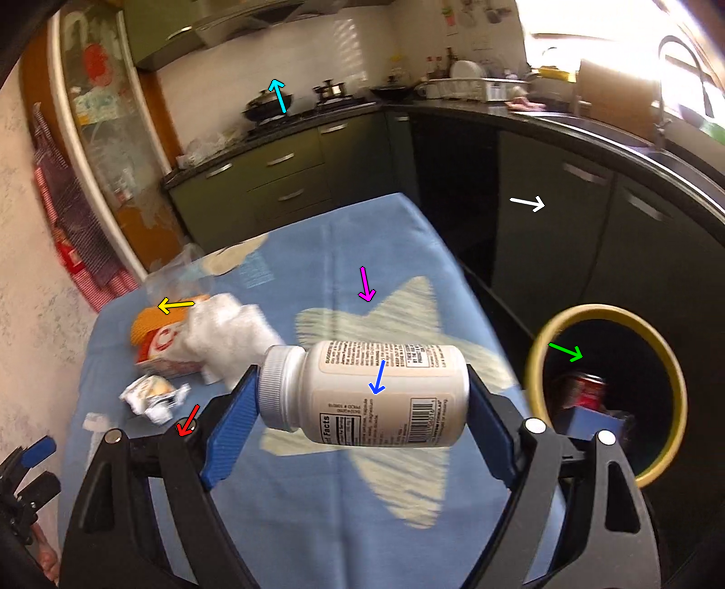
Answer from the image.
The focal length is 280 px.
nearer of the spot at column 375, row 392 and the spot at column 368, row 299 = The spot at column 375, row 392.
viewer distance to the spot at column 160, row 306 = 33.2 centimetres.
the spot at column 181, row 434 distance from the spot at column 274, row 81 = 202.6 centimetres.
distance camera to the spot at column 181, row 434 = 6.3 centimetres.
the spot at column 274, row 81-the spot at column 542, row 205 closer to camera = The spot at column 542, row 205.
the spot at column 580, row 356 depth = 28.3 centimetres.
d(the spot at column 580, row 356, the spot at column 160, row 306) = 59.4 centimetres.
